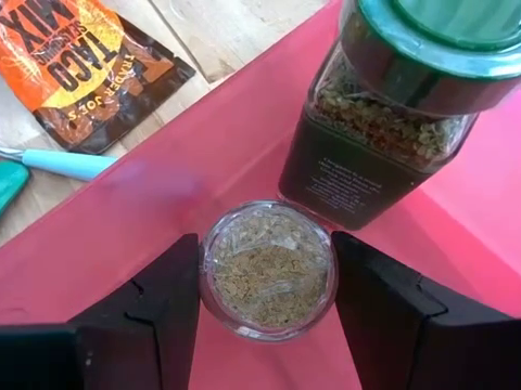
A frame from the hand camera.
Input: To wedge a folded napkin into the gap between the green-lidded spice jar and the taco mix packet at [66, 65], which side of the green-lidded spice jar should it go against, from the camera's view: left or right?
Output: left
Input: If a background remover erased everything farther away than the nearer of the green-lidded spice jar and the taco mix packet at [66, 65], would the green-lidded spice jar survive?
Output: yes
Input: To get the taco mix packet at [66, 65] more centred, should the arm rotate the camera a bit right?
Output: no
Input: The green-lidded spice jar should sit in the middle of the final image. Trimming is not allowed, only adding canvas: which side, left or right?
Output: right
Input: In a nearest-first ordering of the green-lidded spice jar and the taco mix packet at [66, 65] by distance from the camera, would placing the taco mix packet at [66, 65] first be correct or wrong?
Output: wrong
